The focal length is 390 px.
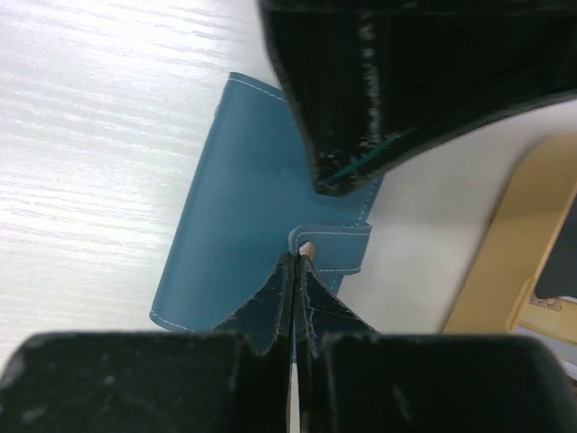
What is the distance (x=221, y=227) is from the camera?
15.6 centimetres

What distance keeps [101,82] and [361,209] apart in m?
0.117

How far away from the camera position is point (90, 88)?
0.155 m

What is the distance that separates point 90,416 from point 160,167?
14.4 centimetres

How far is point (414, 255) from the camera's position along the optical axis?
192mm

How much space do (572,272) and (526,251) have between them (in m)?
0.040

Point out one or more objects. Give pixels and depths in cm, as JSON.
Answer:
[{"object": "tan oval tray", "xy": [518, 244], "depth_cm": 17.0}, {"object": "wallet", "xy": [233, 207], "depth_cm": 15.5}, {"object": "strap", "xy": [335, 245], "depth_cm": 16.1}]

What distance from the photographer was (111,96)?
157 millimetres

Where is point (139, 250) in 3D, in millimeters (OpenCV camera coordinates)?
(-63, 14, 167)

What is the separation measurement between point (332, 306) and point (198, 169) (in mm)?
88

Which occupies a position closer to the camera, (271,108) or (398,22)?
(398,22)

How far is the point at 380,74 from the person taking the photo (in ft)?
0.310

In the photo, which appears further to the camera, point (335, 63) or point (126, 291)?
point (126, 291)

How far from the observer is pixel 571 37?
0.071 meters

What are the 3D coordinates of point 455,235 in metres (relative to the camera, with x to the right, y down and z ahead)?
(0.085, 0.010, 0.195)

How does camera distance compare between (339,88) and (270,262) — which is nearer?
(339,88)

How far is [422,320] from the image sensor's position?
19.8 centimetres

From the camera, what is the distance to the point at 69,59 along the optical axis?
152 millimetres
